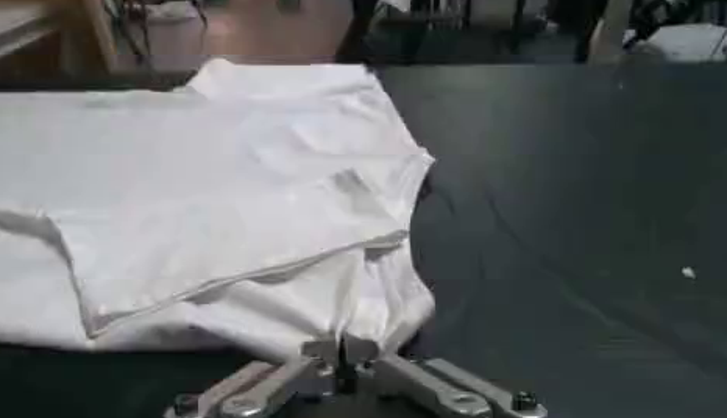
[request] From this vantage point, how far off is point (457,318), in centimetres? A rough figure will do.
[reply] I'd estimate 26 centimetres.
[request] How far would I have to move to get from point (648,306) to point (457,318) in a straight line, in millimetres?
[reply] Close to 96 millimetres.
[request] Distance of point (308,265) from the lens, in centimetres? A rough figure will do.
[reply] Close to 28 centimetres.
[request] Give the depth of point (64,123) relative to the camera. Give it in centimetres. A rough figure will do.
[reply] 46 centimetres from the camera.
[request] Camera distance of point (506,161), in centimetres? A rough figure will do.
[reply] 40 centimetres from the camera.
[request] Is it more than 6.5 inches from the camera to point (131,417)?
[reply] Yes.
